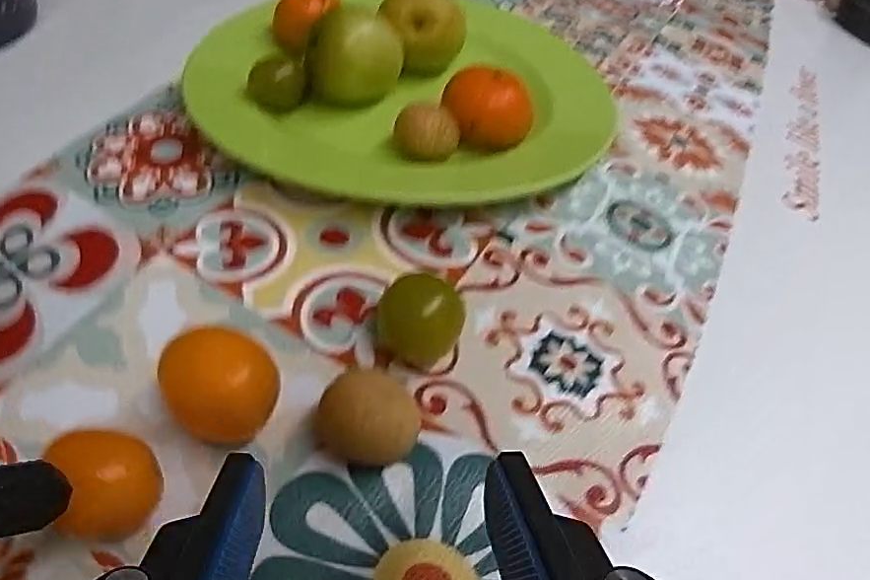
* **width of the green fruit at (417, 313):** 2.7 cm
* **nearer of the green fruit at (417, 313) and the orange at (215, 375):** the orange
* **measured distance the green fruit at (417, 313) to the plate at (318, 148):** 10.4 cm
